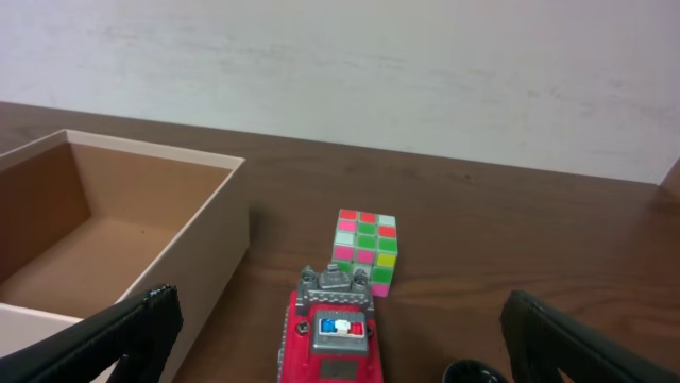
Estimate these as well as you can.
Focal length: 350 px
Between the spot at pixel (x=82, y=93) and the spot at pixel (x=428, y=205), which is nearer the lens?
spot at pixel (x=428, y=205)

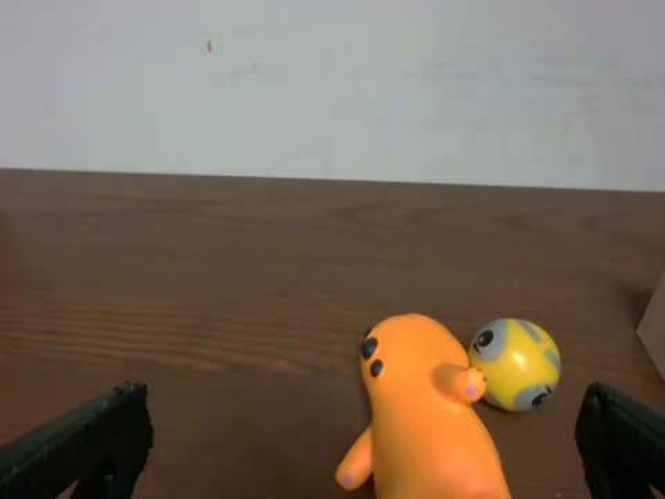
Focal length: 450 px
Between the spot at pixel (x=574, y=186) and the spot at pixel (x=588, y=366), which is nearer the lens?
spot at pixel (x=588, y=366)

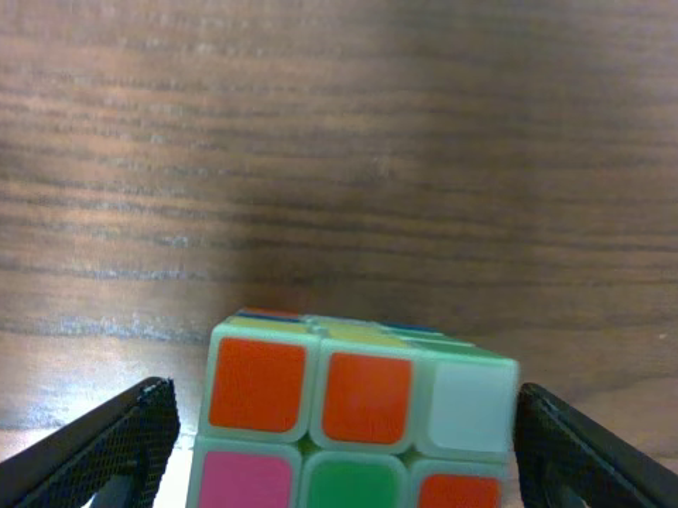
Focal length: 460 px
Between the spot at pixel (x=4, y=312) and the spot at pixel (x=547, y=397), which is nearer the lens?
spot at pixel (x=547, y=397)

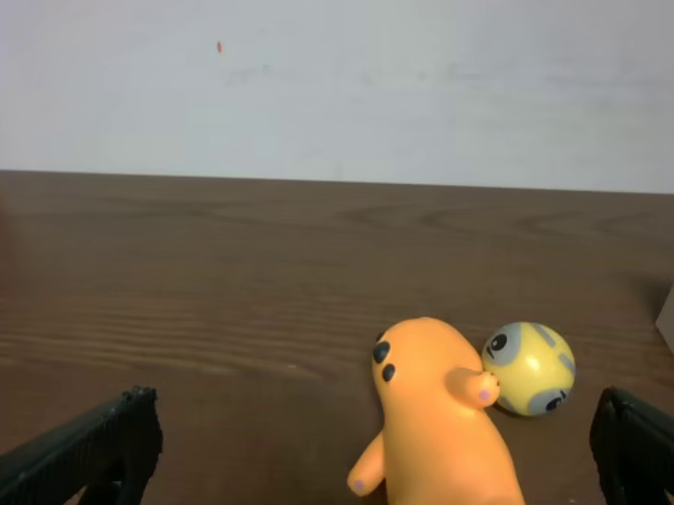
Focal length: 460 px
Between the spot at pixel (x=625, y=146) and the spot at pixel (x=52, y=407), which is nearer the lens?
spot at pixel (x=52, y=407)

